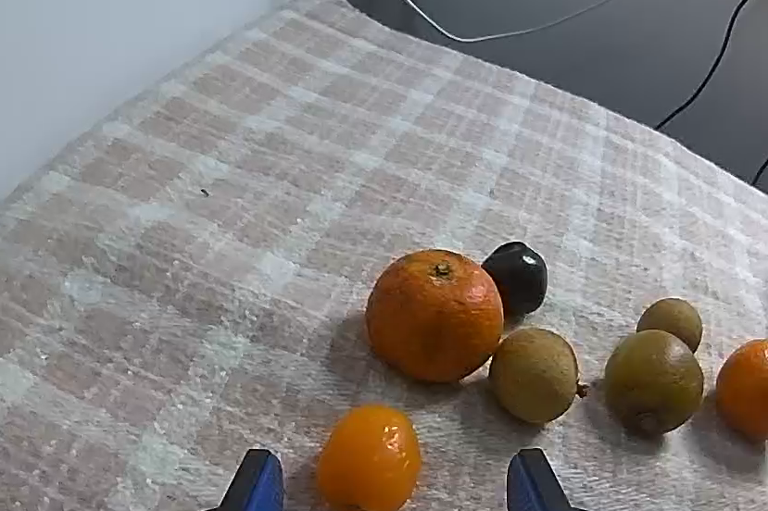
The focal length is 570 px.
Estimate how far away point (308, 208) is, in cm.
20.6
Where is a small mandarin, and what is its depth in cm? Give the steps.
Position in the image: (368, 471)
Endpoints: (326, 441), (414, 485)
Apparent size = sqrt((414 - 326)**2 + (485 - 441)**2) = 98 px
True size ~ 2.3 cm
Distance = focal length * true size / apparent size = 570 * 2.3 / 98 = 13.4 cm
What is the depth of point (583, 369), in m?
0.188
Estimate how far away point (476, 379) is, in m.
0.169
